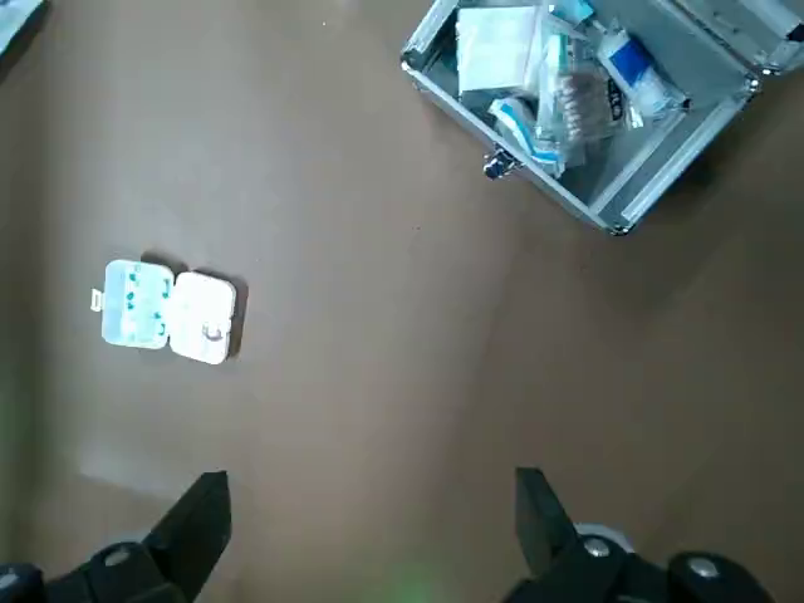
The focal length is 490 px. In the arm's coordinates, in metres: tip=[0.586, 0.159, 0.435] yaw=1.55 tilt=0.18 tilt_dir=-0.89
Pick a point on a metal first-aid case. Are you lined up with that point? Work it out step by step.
Metal first-aid case: at (716, 47)
Going straight down, the gripper lands at: (446, 267)
Offset right in the image ≈ 0.217 m
Offset up in the image ≈ 0.196 m
Image right, in the arm's axes = (cos(yaw), sin(yaw)) = (cos(1.55), sin(1.55)) = (0.021, 1.000)
Image up, in the arm's axes = (-sin(yaw), cos(yaw)) = (-1.000, 0.021)
Move = offset right × image right + offset up × image up = 0.217 × (0.021, 1.000) + 0.196 × (-1.000, 0.021) = (-0.191, 0.221) m
Target = tip + move = (0.586, 0.159) + (-0.191, 0.221) = (0.395, 0.380) m
Length of the move = √((-0.191)² + 0.221²) = 0.292 m
Lined up (within 0.02 m)? 0.292 ≥ 0.02, so no
